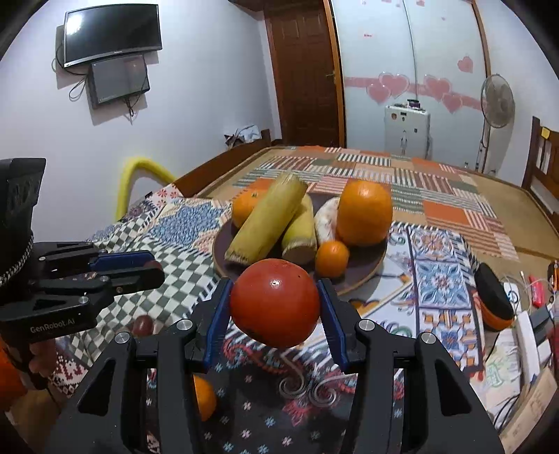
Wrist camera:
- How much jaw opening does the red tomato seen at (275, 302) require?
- The width of the red tomato seen at (275, 302) is 0.046 meters.
